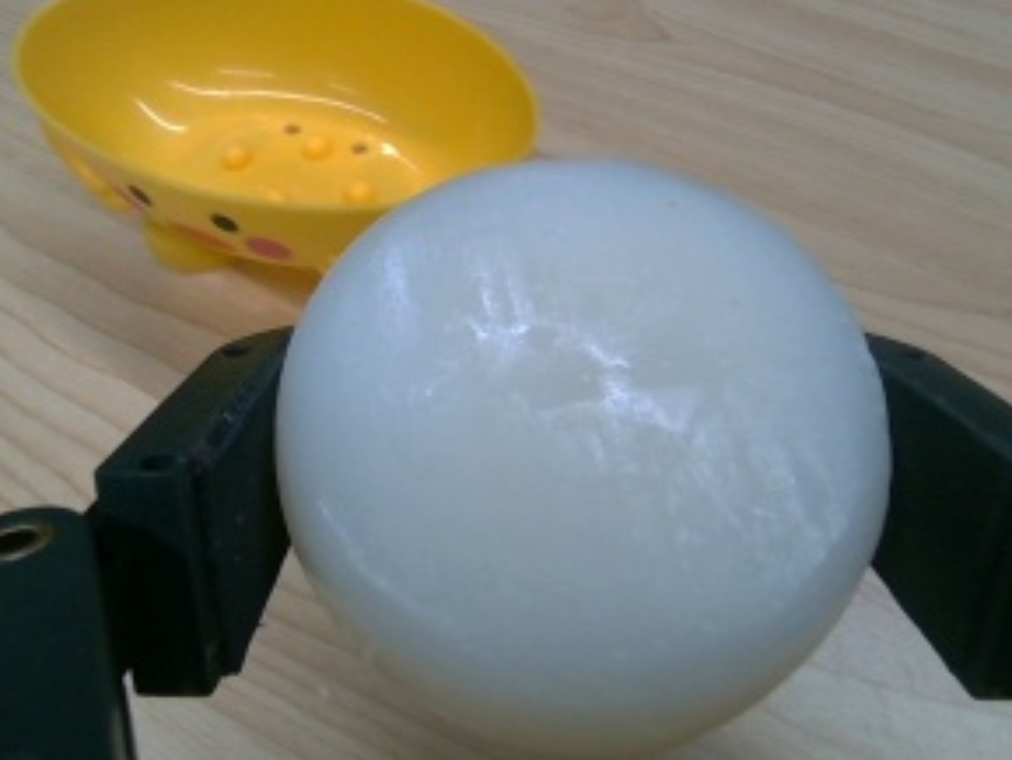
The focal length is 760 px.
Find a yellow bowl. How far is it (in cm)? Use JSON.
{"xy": [267, 113], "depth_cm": 20.1}
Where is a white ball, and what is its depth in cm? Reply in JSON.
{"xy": [583, 457], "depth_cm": 6.9}
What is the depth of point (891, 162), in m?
0.232
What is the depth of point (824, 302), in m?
0.080
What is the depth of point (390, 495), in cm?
7.0
